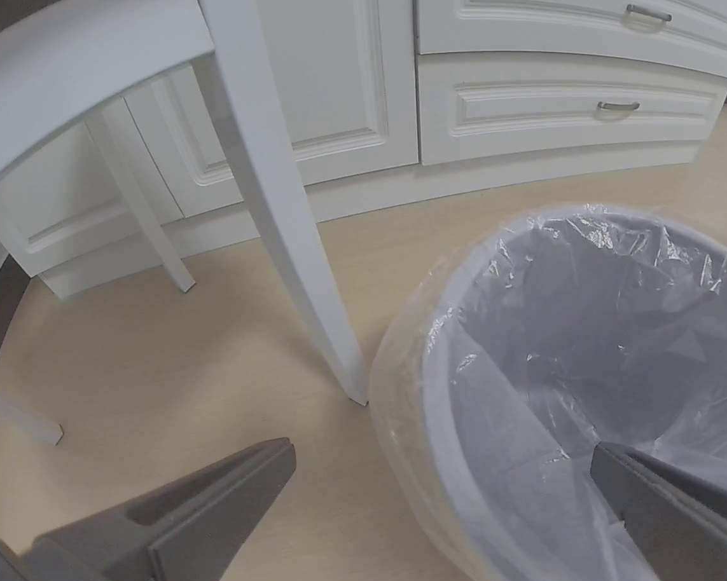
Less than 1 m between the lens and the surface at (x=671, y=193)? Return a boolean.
true
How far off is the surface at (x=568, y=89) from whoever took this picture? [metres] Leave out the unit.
0.427
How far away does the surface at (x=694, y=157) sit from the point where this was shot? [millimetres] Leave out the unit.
557
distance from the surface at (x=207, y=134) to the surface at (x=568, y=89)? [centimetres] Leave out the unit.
57.3
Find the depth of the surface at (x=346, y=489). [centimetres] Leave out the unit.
31.4
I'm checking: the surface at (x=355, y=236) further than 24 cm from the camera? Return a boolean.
true
